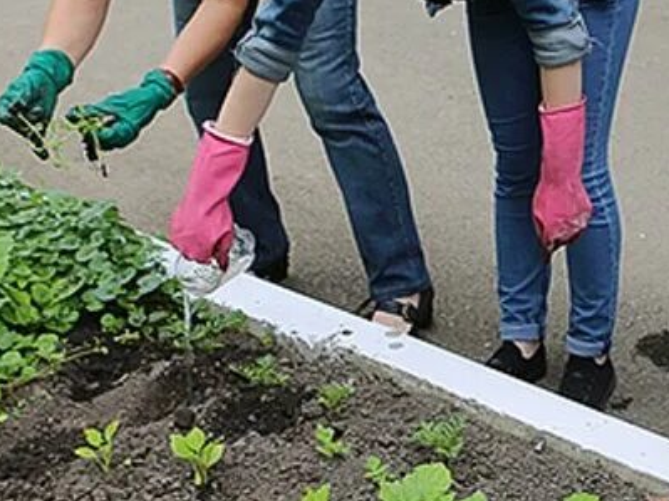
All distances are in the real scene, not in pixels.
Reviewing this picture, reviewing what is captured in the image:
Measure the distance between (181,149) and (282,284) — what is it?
3.07 ft

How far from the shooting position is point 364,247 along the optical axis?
3.61 meters

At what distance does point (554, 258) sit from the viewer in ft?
12.9

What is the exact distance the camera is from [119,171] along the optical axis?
4.70m

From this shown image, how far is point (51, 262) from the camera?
3.28 m

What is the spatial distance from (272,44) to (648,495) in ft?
3.45

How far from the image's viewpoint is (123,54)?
18.7ft

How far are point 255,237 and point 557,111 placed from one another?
3.94ft

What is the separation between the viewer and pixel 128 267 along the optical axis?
3281 millimetres

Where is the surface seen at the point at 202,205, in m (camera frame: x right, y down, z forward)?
(-0.23, -0.08, 3.01)

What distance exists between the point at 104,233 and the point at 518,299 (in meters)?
0.82

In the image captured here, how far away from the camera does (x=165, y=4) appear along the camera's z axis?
622 centimetres

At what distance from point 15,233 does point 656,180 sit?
1.75 metres

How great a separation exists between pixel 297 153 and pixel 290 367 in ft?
5.86

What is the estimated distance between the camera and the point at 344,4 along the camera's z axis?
3.28 meters

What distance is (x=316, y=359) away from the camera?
3.01m

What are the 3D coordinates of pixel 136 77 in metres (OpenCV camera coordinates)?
(-0.62, -0.55, 5.44)

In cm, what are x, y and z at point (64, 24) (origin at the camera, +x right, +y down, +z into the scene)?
(-53, -45, 343)
